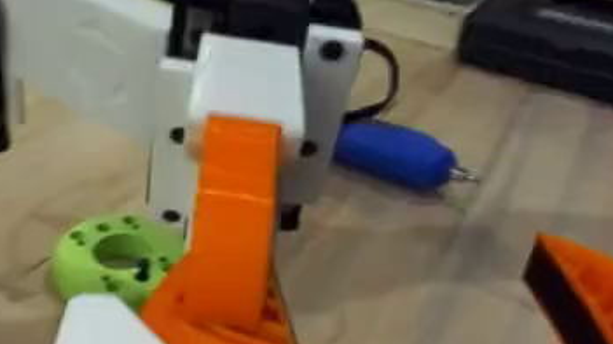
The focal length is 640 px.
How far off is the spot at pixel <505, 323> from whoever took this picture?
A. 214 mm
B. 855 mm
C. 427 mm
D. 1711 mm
C

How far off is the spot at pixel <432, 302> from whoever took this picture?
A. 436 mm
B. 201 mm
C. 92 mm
A

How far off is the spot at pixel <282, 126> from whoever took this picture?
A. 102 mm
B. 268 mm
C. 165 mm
C

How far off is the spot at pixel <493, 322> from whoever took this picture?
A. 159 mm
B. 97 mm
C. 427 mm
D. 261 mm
C

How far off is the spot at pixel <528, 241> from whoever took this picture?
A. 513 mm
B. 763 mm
A

